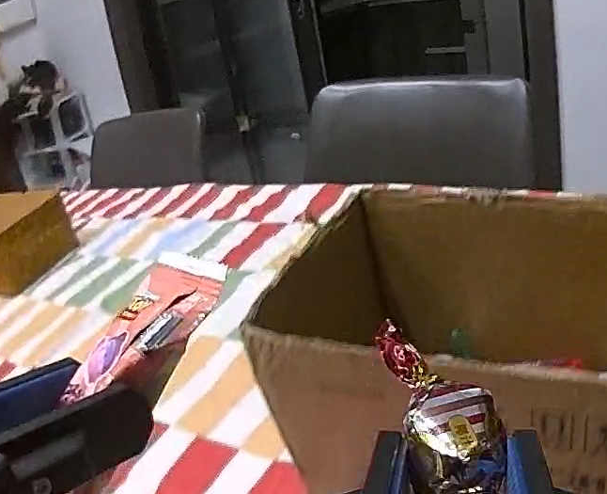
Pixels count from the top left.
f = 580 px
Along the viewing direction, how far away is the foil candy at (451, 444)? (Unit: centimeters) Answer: 10.5 cm
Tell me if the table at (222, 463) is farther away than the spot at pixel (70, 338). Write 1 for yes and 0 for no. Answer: 0
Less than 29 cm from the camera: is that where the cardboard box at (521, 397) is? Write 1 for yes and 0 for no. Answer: 1
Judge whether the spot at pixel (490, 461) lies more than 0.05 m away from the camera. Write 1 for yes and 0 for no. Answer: 1
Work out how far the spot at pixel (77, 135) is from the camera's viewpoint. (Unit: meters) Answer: 2.283 m
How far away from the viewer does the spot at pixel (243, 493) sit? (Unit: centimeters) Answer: 37.0 cm
